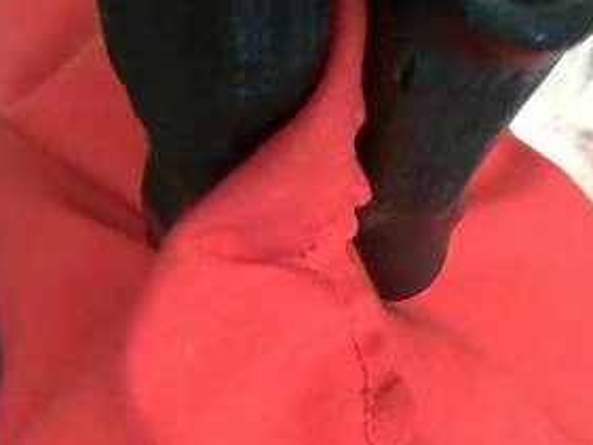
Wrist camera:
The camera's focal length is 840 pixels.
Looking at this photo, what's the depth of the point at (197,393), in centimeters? Around 6.5 cm.
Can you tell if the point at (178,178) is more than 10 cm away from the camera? no
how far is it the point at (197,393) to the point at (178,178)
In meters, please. roughly 0.017 m
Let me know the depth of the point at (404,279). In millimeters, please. Its depth is about 88 mm.
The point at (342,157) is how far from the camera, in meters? The camera is 0.063 m from the point at (342,157).
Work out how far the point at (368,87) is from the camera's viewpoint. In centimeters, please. Close to 6.3 cm.
